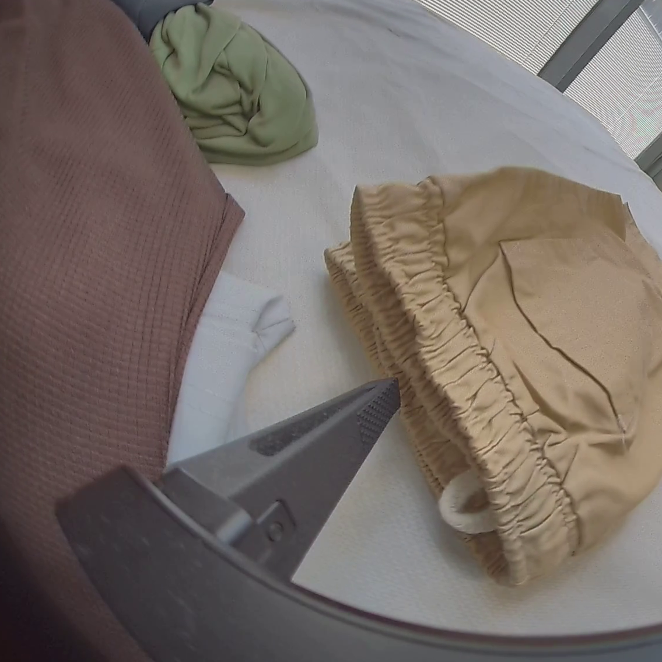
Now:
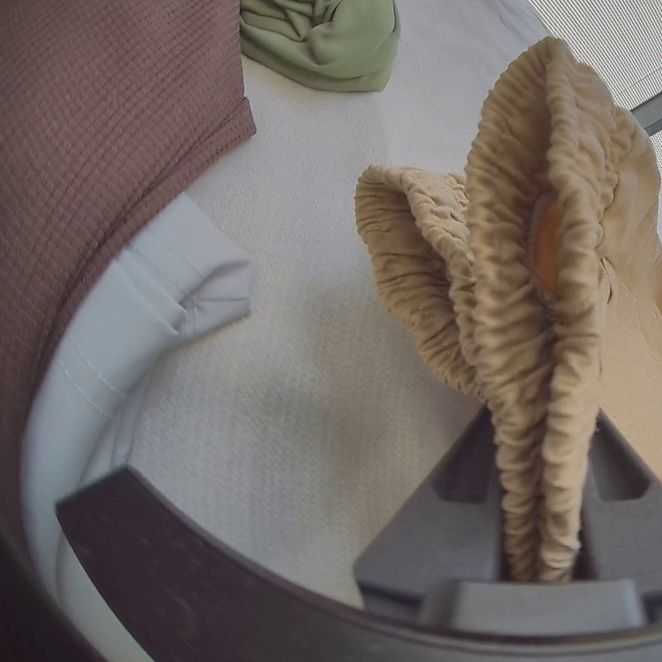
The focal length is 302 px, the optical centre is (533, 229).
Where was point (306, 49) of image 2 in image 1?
[250, 139]
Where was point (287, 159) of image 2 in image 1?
[275, 223]
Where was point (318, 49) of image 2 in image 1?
[259, 136]
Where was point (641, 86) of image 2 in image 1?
[552, 32]
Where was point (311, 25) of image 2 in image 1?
[246, 120]
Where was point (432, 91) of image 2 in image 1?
[355, 125]
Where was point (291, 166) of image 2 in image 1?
[279, 227]
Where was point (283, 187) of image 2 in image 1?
[281, 243]
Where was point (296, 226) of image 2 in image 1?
[300, 265]
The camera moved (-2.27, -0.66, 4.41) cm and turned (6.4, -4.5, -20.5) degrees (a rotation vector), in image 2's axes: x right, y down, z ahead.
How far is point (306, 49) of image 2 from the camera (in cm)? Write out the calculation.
Same point in image 1: (250, 139)
Lens distortion: too large to triangulate
Estimated depth ≈ 9.7 cm
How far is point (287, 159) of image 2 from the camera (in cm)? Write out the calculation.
Same point in image 1: (275, 223)
Lens distortion: too large to triangulate
Estimated depth ≈ 9.1 cm
